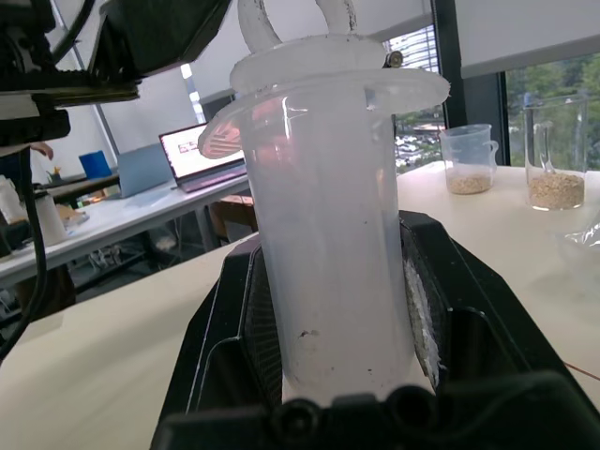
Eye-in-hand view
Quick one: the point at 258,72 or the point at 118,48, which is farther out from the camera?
The farther one is the point at 118,48.

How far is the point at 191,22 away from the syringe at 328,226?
Around 7.3 centimetres.

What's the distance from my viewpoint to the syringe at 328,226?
That's 7.4 centimetres.

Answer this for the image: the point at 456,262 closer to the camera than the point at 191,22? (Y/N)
Y

